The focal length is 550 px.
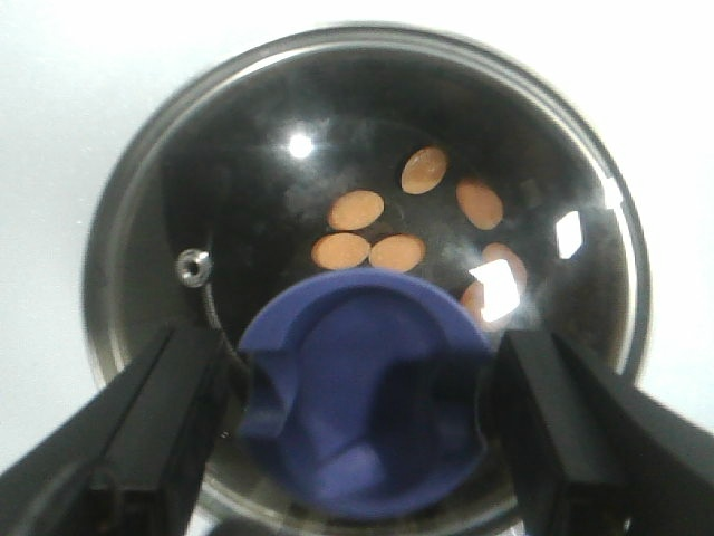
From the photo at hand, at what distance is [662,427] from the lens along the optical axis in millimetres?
77

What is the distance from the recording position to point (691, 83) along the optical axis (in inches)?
9.72

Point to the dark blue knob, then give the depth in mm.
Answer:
[368, 396], 107 mm

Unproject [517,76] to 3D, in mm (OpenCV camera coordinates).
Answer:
(47, -49, 162)

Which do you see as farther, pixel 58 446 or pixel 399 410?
pixel 399 410

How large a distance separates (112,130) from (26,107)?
37 millimetres

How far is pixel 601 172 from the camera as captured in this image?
16.6 centimetres

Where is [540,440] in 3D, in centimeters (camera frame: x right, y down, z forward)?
(2.9, 3.1, 8.7)

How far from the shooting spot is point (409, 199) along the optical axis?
0.797 ft

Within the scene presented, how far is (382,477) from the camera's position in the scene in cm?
10.4

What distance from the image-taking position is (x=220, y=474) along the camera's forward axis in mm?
181

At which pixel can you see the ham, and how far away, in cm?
(397, 254), 24.6 cm

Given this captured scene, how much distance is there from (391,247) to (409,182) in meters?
0.030

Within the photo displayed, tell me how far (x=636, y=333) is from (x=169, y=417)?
0.145m

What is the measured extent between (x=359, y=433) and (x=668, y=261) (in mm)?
213

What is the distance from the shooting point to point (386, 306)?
0.104 meters

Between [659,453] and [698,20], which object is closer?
[659,453]

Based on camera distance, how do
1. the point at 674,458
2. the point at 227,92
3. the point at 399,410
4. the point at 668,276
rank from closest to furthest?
the point at 674,458 → the point at 399,410 → the point at 227,92 → the point at 668,276

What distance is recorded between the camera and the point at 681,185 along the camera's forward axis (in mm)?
255
